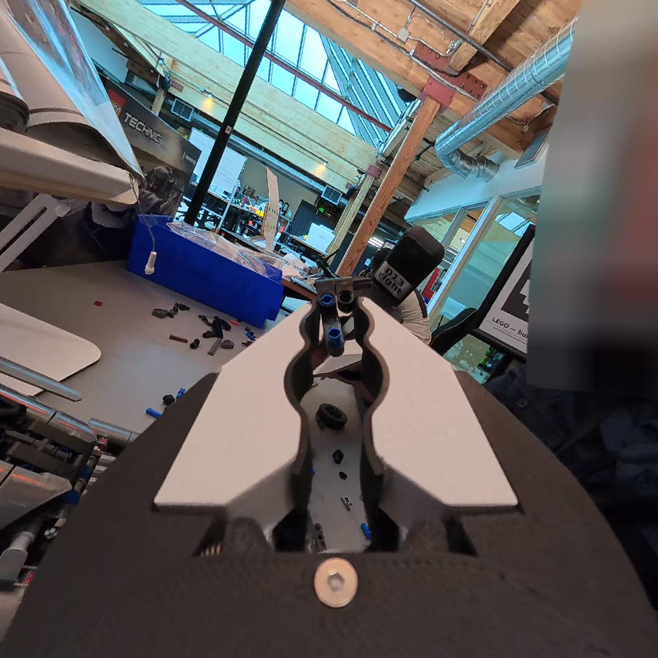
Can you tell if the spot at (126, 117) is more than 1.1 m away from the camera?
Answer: nope
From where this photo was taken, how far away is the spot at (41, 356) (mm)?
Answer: 323 mm
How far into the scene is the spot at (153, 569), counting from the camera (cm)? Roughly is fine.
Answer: 5 cm
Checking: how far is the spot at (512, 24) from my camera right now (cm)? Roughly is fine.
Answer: 326 cm
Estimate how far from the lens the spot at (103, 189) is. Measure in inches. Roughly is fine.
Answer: 12 in
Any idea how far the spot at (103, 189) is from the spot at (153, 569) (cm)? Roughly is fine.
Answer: 34 cm
